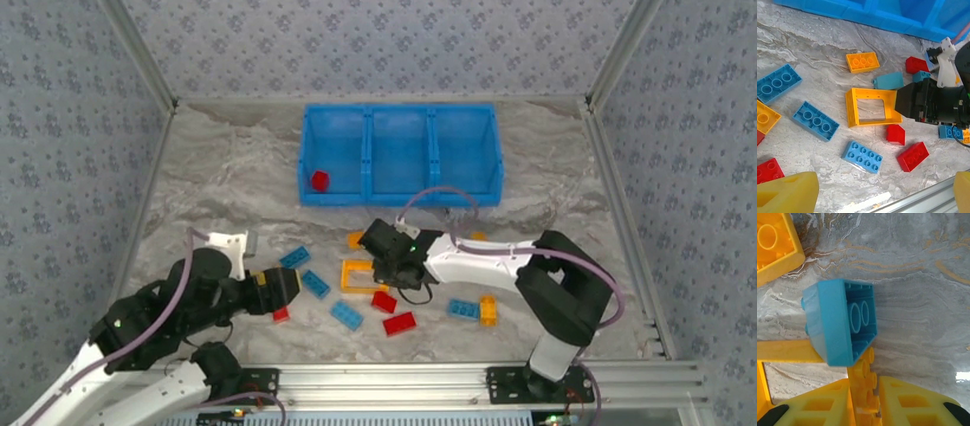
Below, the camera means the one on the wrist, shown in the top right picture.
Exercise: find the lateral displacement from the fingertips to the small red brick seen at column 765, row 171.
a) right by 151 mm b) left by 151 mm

b

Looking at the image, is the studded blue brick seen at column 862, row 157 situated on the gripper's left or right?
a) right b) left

b

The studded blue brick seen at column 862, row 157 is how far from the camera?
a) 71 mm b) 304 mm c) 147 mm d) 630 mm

b

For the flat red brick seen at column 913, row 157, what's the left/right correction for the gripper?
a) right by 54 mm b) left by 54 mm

a

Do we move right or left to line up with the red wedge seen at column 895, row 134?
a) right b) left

a

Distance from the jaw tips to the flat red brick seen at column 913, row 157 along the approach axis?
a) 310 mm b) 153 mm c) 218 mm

c

